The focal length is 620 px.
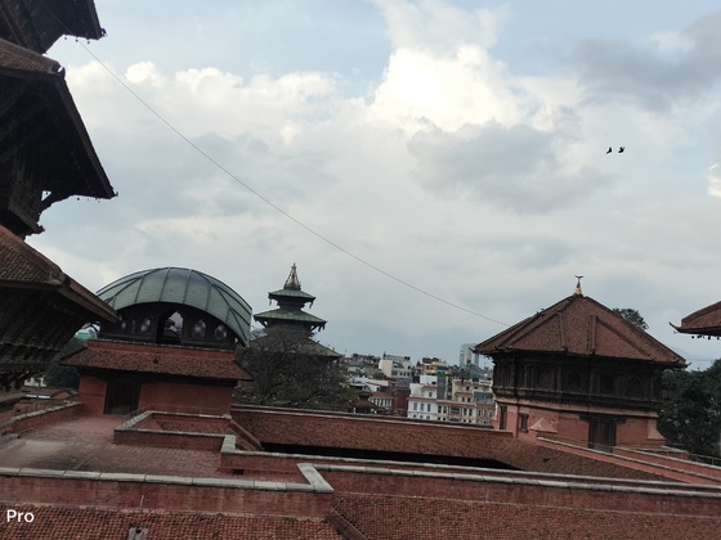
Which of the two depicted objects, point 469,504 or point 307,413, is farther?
point 307,413

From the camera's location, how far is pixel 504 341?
30.6m

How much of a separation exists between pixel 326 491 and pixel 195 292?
19.4 m

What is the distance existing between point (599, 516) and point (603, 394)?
1489 centimetres

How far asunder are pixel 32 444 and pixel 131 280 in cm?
1553

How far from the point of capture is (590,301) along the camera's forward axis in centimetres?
3200

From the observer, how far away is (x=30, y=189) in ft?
43.9

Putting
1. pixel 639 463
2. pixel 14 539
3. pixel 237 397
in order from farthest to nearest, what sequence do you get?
1. pixel 237 397
2. pixel 639 463
3. pixel 14 539

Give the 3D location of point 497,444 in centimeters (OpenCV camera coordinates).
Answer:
(640, 817, 2931)

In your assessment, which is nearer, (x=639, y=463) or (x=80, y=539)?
(x=80, y=539)

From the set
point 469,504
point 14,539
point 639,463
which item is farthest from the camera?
point 639,463

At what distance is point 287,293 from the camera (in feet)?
182

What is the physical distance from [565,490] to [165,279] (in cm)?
2027

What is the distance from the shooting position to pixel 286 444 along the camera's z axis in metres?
28.1

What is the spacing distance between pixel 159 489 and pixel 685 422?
51362 mm

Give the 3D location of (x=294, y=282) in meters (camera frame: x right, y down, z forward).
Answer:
(-6.14, 1.14, 57.28)

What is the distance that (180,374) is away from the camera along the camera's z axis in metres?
25.5

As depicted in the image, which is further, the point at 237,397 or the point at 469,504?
the point at 237,397

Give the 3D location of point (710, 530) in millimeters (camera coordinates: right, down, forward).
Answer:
(8142, 6082, 14715)

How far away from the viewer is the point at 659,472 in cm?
2061

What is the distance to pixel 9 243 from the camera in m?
9.76

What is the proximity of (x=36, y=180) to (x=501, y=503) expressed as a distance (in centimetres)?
1262

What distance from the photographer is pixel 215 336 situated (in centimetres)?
2775
